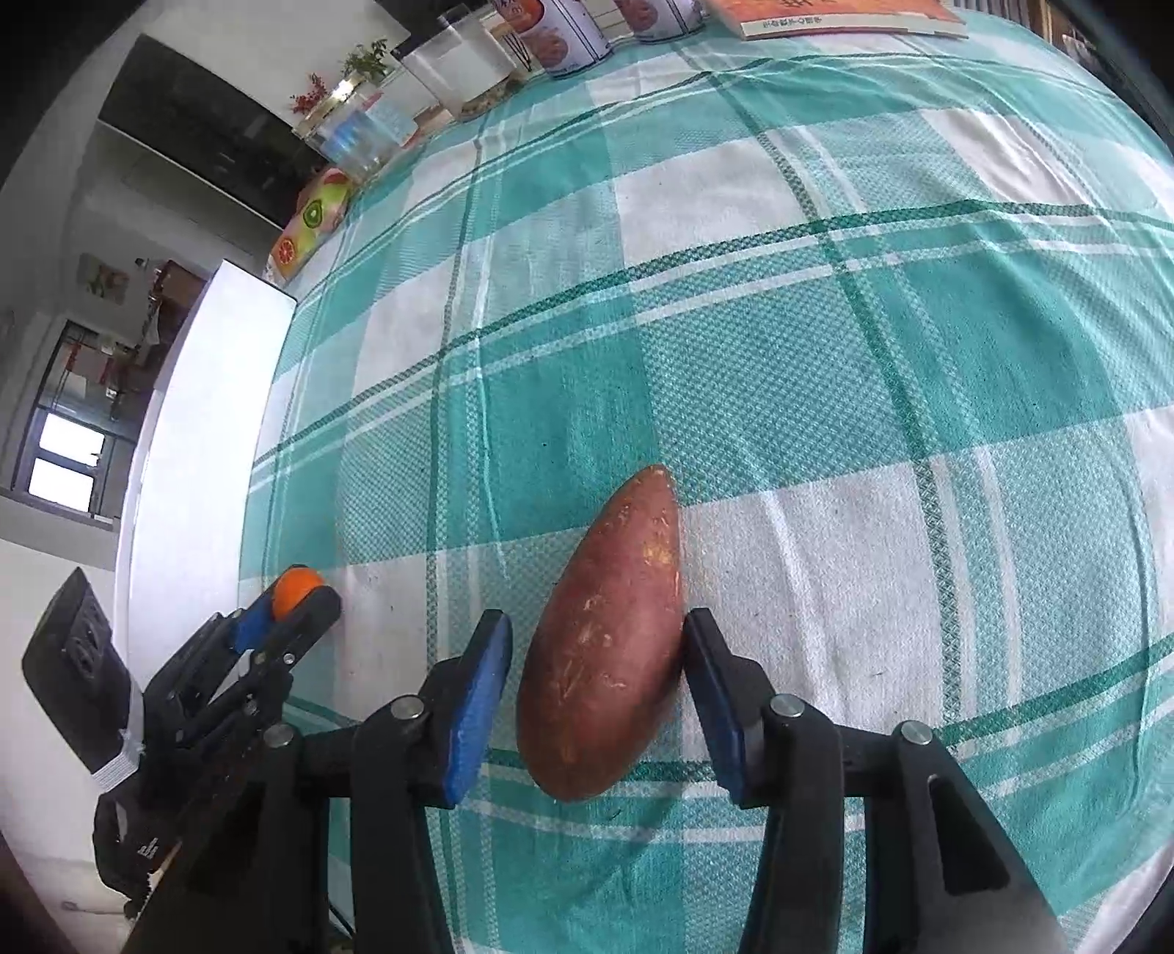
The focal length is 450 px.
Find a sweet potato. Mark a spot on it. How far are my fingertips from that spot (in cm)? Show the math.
Where the fingertips would meet: at (597, 629), depth ≈ 12.9 cm
Sweet potato: at (606, 639), depth ≈ 9.9 cm
Forward = object depth - fingertip depth = 9.9 - 12.9 = -3.0 cm
Right of the fingertips ≈ 0.2 cm
Down from the fingertips ≈ -0.6 cm
Total distance = sqrt(forward^2 + right^2 + down^2) = sqrt((-3.0)^2 + 0.2^2 + (-0.6)^2) = 3.1 cm
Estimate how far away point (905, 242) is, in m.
0.113
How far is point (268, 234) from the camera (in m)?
2.754
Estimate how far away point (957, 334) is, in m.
0.102
